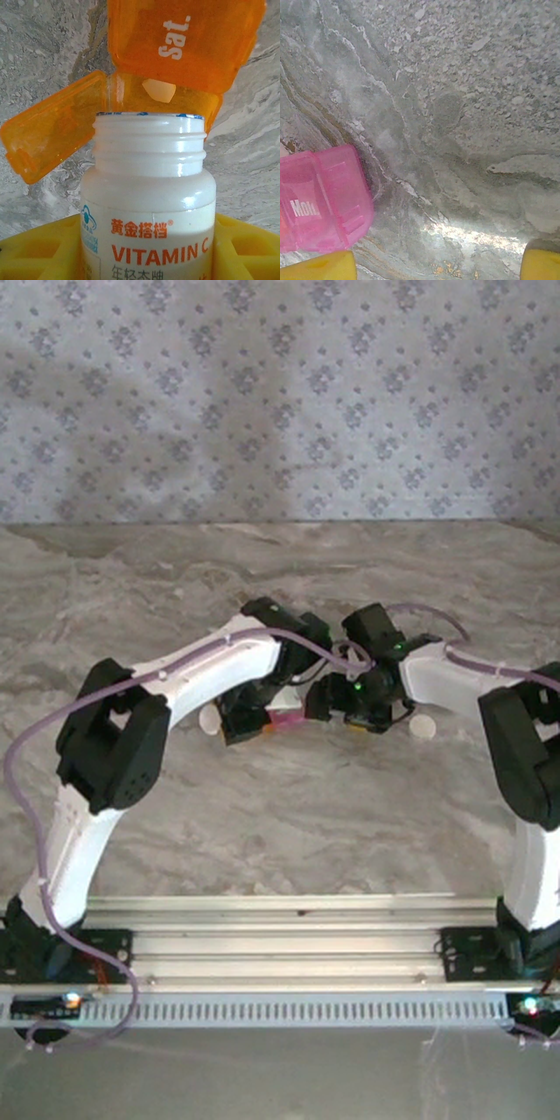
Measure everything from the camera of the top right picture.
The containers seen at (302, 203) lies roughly 56 millimetres from the fingertips.
